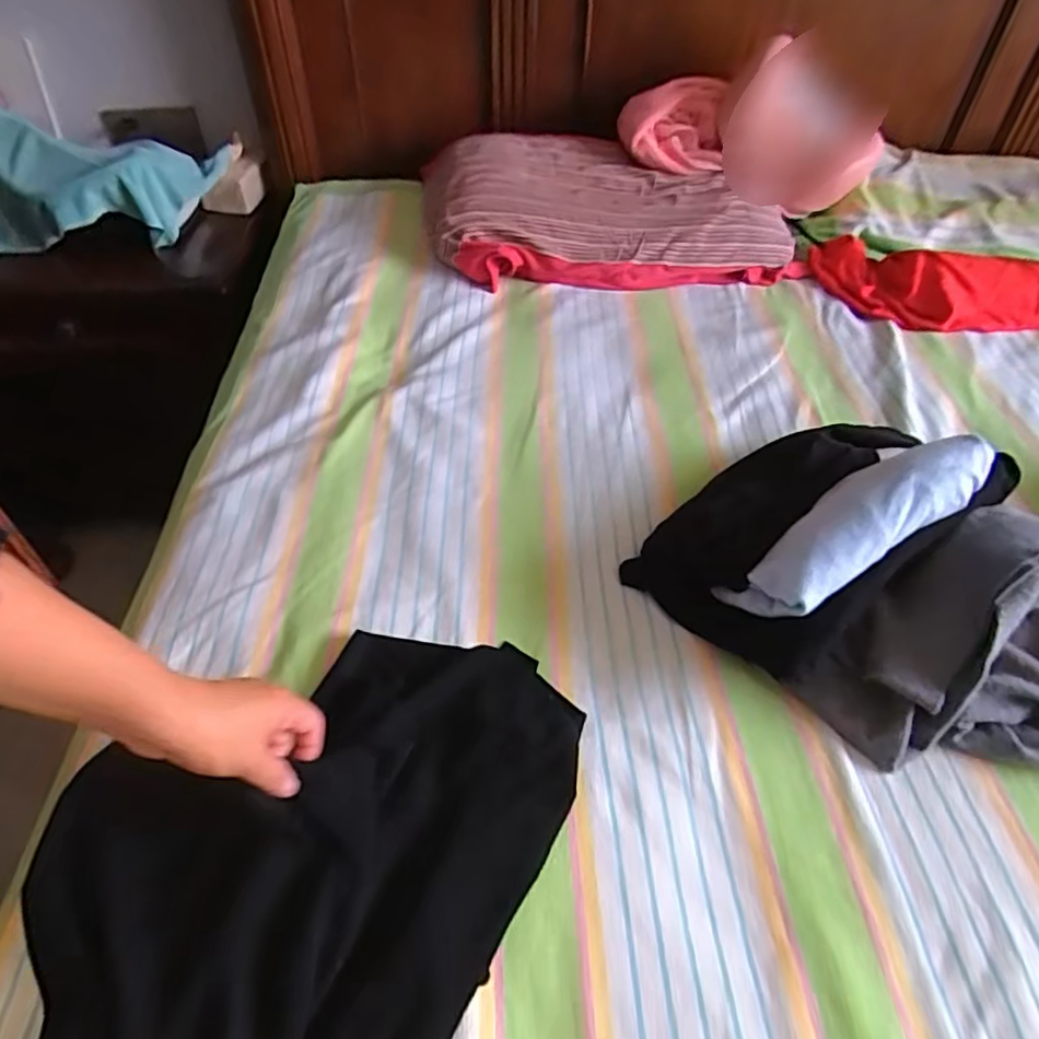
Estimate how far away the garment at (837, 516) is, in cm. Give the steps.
Edges: (732, 605), (981, 438)
Real size ≈ 26.3 cm
Size in the image = √((981 - 732)² + (605 - 438)²) = 300 px
Focal length ≈ 670 px
Depth = focal length × real size / size in the image = 670 × 26.3 / 300 = 58.7 cm
